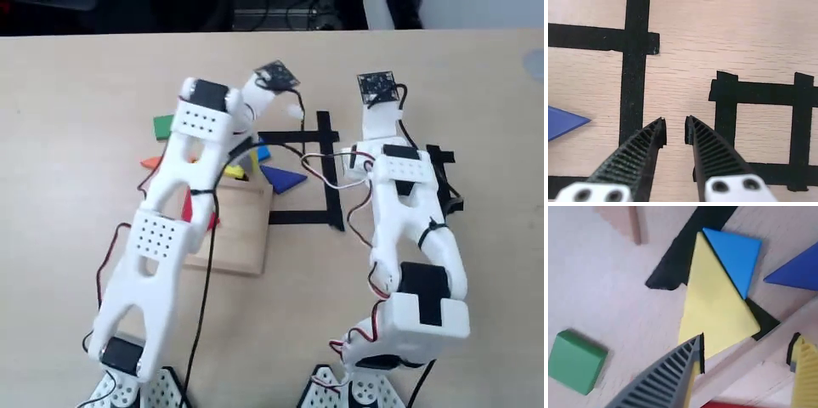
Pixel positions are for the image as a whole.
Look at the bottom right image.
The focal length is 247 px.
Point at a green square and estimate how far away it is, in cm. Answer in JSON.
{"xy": [575, 361], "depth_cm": 16.5}
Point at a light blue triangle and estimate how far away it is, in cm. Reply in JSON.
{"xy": [736, 258], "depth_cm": 13.5}
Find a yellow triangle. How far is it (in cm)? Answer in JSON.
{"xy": [712, 306], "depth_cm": 14.6}
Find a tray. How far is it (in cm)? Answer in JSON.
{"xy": [777, 341], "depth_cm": 14.5}
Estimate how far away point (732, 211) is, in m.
0.13
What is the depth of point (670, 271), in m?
0.15
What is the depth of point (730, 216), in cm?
13.2
